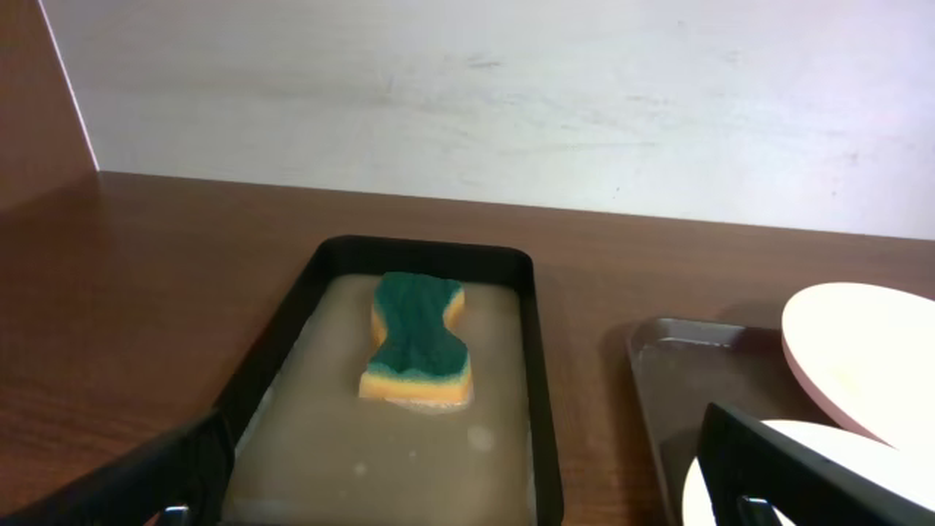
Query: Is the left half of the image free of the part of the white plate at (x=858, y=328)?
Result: yes
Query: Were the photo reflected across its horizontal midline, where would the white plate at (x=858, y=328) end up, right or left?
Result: right
